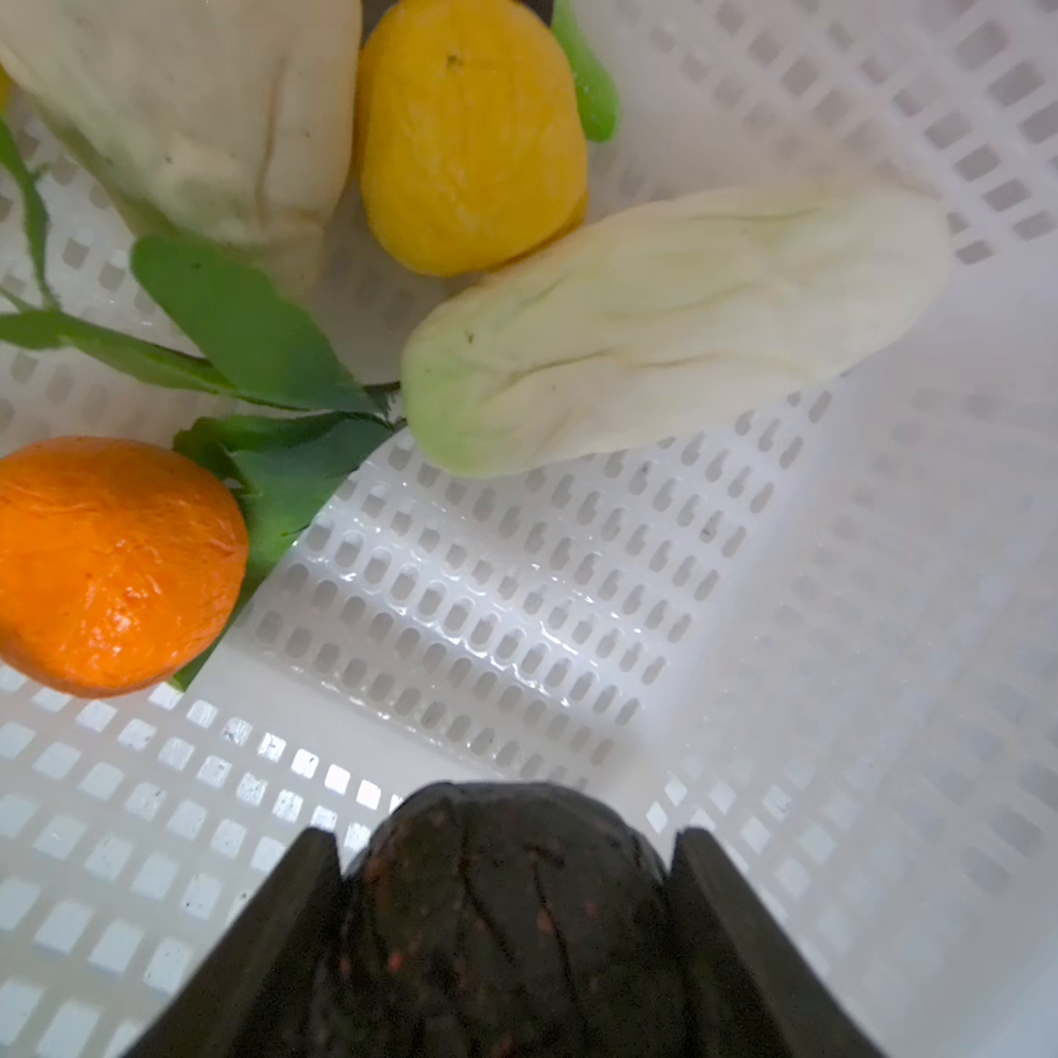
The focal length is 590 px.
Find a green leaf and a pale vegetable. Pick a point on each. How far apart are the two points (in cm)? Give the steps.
Green leaf: pixel (257, 336), depth ~ 11.2 cm
Pale vegetable: pixel (716, 299), depth ~ 13.2 cm
Offset across the image ~ 9.5 cm
Depth offset = 13.2 - 11.2 = 2.0 cm
Distance = sqrt(offset across the image**2 + depth offset**2) = sqrt(9.5**2 + 2.0**2) = 9.7 cm
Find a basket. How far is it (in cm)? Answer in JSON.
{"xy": [934, 629], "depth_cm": 14.5}
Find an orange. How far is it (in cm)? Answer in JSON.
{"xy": [99, 531], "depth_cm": 12.3}
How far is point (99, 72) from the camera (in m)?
0.093
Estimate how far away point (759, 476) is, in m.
0.193
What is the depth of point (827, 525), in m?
0.181
